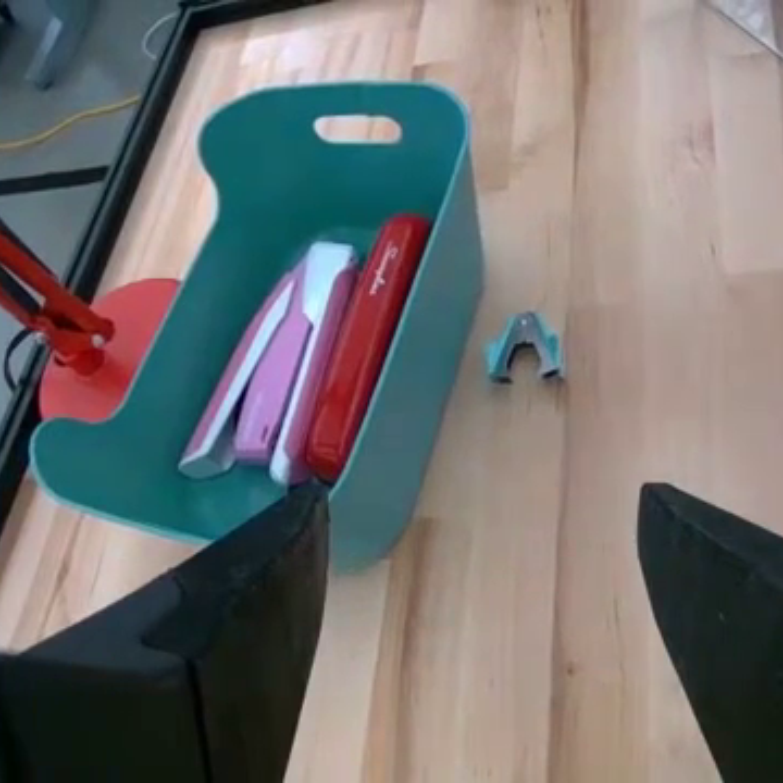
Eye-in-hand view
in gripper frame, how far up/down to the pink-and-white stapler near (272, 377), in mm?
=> Shift 82mm down.
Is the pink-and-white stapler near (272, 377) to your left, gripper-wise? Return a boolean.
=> true
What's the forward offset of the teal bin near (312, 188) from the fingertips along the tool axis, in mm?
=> 404mm from the fingertips.
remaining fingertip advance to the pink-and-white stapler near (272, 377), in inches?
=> 12.5in ahead.
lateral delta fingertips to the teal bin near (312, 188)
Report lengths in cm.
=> Looks like 8.9cm left.
